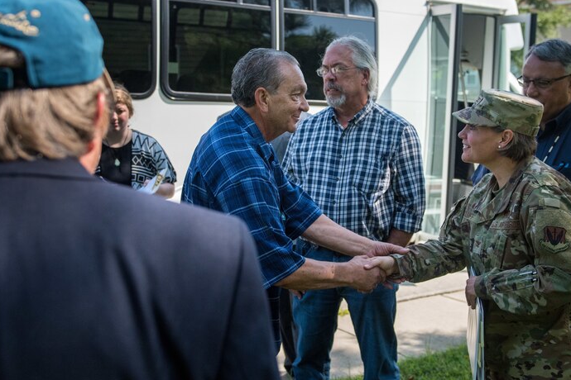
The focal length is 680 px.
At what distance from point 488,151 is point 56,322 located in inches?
86.1

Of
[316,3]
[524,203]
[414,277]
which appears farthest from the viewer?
[316,3]

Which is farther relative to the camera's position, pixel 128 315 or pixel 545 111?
pixel 545 111

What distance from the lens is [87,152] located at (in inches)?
49.6

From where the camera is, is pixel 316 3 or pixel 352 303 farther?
pixel 316 3

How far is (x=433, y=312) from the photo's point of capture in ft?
21.2

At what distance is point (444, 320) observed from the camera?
6243 millimetres

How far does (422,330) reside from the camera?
5996 mm

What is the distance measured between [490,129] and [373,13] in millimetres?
5060

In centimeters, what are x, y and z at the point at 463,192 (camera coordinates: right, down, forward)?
(221, 3, 845)

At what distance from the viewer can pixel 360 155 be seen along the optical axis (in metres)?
3.93

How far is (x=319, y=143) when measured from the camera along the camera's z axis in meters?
4.10

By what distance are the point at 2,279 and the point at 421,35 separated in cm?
740

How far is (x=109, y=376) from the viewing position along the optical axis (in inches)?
44.1

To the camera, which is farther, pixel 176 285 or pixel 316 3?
pixel 316 3

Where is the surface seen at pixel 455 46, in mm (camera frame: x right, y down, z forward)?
(1885, -1591, 7434)

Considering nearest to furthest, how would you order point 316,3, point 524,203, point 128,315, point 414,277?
point 128,315, point 524,203, point 414,277, point 316,3

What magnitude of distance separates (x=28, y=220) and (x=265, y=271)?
1.74m

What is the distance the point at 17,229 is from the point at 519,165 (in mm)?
2290

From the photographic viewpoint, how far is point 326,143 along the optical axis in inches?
160

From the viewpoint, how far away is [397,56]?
783 centimetres

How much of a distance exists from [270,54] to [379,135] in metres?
1.17

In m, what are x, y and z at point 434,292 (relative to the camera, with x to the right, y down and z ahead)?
(1.54, 1.06, 7.10)
